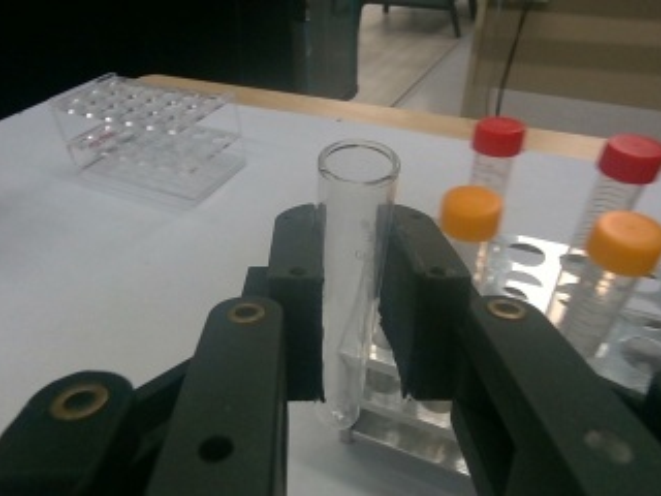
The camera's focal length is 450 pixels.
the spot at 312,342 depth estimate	8 centimeters
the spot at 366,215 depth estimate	8 centimeters
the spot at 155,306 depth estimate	30 centimeters
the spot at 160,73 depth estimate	124 centimeters
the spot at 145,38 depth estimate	115 centimeters
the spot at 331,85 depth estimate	196 centimeters
